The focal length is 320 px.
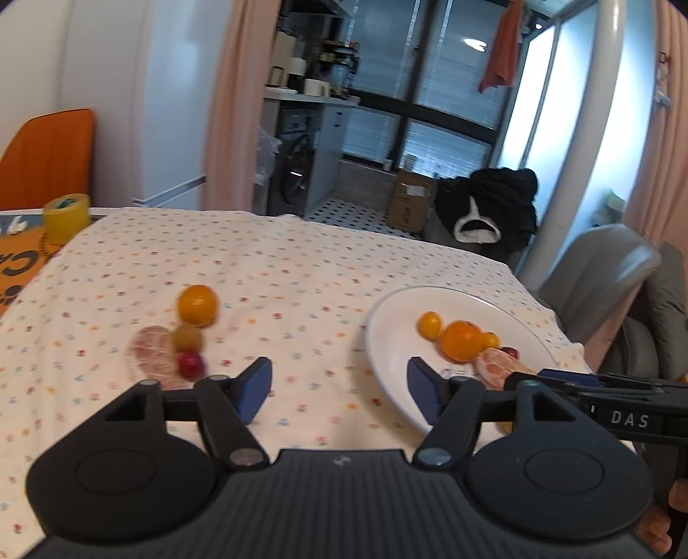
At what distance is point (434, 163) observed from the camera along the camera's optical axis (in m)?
2.574

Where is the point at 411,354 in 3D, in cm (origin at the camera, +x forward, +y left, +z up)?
(28.8, -6.5, -6.2)

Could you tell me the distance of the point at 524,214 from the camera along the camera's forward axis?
104.9cm

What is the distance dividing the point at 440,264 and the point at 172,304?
380 millimetres

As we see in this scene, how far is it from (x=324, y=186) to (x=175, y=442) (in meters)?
2.593

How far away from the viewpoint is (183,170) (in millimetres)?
940

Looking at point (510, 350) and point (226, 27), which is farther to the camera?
point (226, 27)

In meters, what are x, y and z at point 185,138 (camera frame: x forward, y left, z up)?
(0.880, 0.508, 0.488)

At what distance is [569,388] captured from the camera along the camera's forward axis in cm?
13.5

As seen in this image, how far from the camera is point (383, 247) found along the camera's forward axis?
1.602 feet

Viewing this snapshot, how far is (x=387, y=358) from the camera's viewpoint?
0.861 feet

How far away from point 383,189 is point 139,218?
2.463 meters

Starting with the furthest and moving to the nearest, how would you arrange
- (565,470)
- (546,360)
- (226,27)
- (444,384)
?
(226,27) → (546,360) → (444,384) → (565,470)

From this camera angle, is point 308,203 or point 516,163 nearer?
point 516,163

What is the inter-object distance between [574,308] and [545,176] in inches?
26.22

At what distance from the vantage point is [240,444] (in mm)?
64

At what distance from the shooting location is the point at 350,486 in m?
0.051

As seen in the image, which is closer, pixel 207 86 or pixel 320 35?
pixel 207 86

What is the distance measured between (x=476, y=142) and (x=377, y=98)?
0.926 metres

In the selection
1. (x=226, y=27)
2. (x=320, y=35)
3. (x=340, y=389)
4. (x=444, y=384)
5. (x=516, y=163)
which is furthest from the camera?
(x=320, y=35)

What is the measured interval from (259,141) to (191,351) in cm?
130.3

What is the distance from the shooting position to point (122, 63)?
1.894 feet

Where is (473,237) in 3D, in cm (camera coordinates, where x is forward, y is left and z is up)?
(113.1, -50.1, 19.1)
